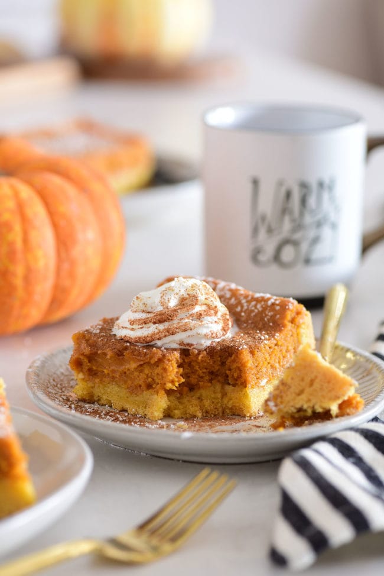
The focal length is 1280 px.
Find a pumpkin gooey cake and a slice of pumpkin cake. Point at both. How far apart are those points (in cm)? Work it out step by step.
Pumpkin gooey cake: at (190, 351), depth ~ 50.6 cm
Slice of pumpkin cake: at (311, 392), depth ~ 47.9 cm
Gap across the image ~ 4.7 cm
Depth gap = 50.6 - 47.9 = 2.7 cm
Straight-line distance = sqrt(gap across the image**2 + depth gap**2) = sqrt(4.7**2 + 2.7**2) = 5.4 cm
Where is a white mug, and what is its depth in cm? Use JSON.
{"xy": [283, 197], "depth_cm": 63.7}
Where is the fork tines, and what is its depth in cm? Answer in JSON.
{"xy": [189, 508], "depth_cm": 44.0}
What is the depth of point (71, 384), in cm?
53.1
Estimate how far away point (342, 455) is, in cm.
45.6
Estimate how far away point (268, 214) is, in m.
0.640
